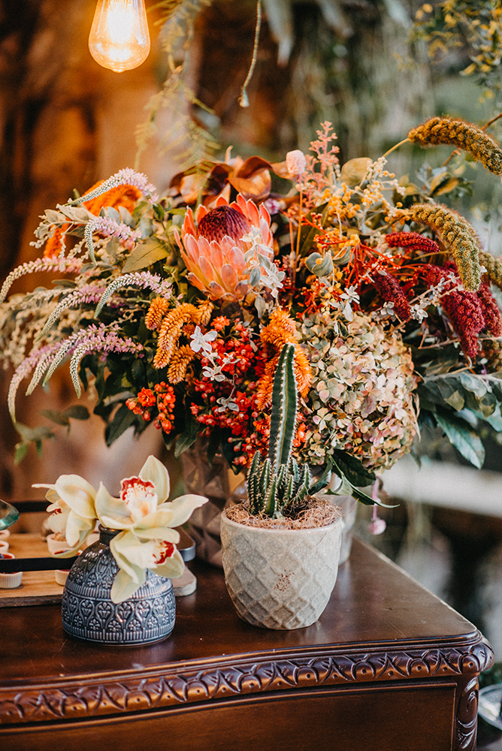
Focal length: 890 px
* **the ribbed green cactus at (279, 464) depth value:** 924 millimeters
* **Euclidean the dried hydrangea bloom at (358, 391)–the spot at (115, 16):** 546 millimeters
* **far object the textured ceramic pot at (279, 571) vs the spot at (497, 340):** The spot at (497, 340)
* **measured depth of the dried hydrangea bloom at (358, 391):** 1018 millimeters
* **the blue ceramic vase at (110, 615) depth (from camera):** 915 millimeters
* **the ribbed green cactus at (279, 464) ↔ the blue ceramic vase at (110, 615) distance:** 234 millimeters
